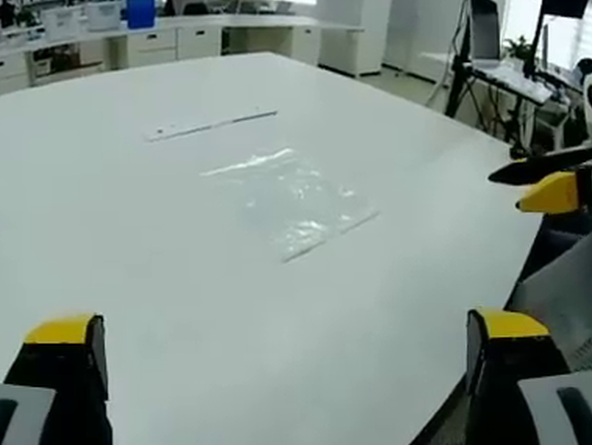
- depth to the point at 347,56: 13.1ft
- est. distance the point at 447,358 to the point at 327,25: 12.3ft
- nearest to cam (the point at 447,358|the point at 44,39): The point at 447,358
